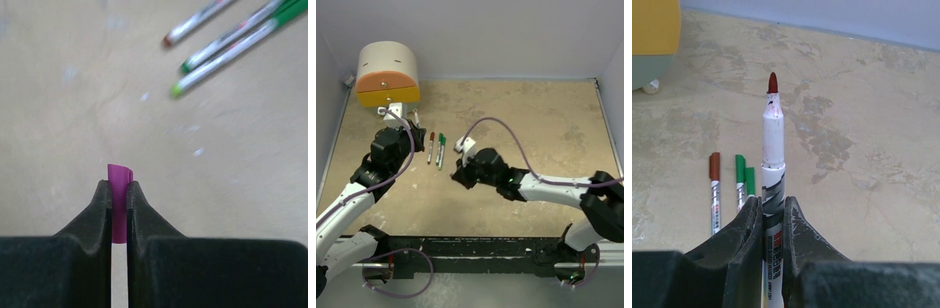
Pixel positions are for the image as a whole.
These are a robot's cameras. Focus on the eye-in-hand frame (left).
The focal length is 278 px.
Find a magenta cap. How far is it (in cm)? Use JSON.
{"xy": [119, 175], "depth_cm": 13.4}
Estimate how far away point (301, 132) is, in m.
0.224
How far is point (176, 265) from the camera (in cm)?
3.2
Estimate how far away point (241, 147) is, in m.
0.232
